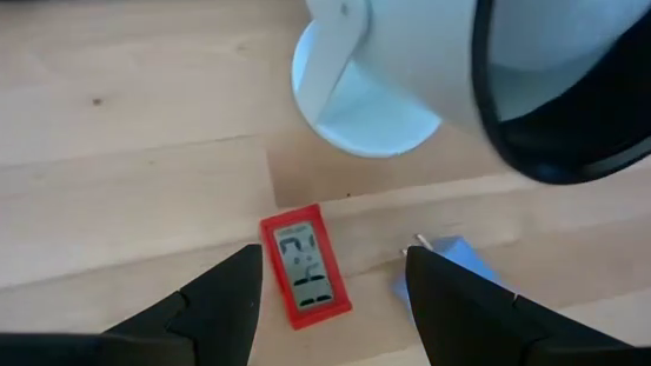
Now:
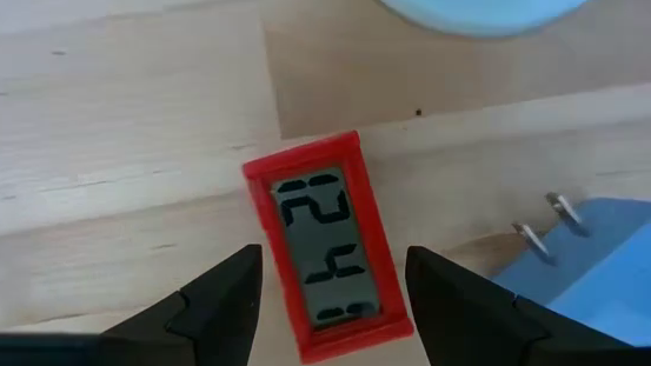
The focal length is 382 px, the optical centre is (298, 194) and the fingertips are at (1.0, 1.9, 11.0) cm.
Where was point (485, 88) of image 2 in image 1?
[379, 183]
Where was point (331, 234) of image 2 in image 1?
[307, 258]
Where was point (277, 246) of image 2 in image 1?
[277, 265]
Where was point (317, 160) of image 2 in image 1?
[298, 218]
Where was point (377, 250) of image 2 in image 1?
[331, 266]
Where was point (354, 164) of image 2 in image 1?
[317, 220]
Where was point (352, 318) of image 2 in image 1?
[319, 304]
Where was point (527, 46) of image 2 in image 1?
[398, 162]
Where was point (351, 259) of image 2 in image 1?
[318, 271]
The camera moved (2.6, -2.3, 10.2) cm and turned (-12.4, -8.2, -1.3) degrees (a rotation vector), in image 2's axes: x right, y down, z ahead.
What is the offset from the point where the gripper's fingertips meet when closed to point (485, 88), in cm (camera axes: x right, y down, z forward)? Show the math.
Match in image 1: (379, 183)
Lens distortion: small
With the camera's turn undone = (379, 183) rotated by (12.4, 8.2, 1.3) degrees = (443, 99)
Shift in x = 443 − 485 = -42 px
Pixels from centre = 443 − 298 = 145 px
Depth = (focal length × move right − pixels from centre × move ahead) / shift = (382 × 2.6 − 145 × 10.2) / (-42) = (993.2 − 1479) / (-42) = -485.8 / (-42) = 11.6 cm
Right of the camera = (x − centre x) × depth / focal length = (485 − 298) × 11.6 / 382 = 5.7 cm
Down from the camera = (y − centre y) × depth / focal length = (88 − 194) × 11.6 / 382 = -3.2 cm
Offset = (right, down, depth) − fingertips = (5.7, -3.2, 11.6) − (1.0, 1.9, 11.0) = (4.7, -5.1, 0.6) cm
Between the fingers? no
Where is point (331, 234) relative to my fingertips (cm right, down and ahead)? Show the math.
Match in image 1: (307, 258)
Lens distortion: small
With the camera's turn undone = (307, 258) rotated by (12.4, 8.2, 1.3) degrees = (361, 176)
Shift in y = 176 − 234 = -58 px
Pixels from centre = 176 − 194 = -18 px
Depth = (focal length × move down − pixels from centre × move ahead) / shift = (382 × (-2.3) − (-18) × 10.2) / (-58) = (-878.6 − (-183.6)) / (-58) = -695 / (-58) = 12.0 cm
Right of the camera = (x − centre x) × depth / focal length = (331 − 298) × 12.0 / 382 = 1.0 cm
Down from the camera = (y − centre y) × depth / focal length = (234 − 194) × 12.0 / 382 = 1.3 cm
Offset = (right, down, depth) − fingertips = (1.0, 1.3, 12.0) − (1.0, 1.9, 11.0) = (0.0, -0.6, 1.0) cm
Between the fingers? maybe
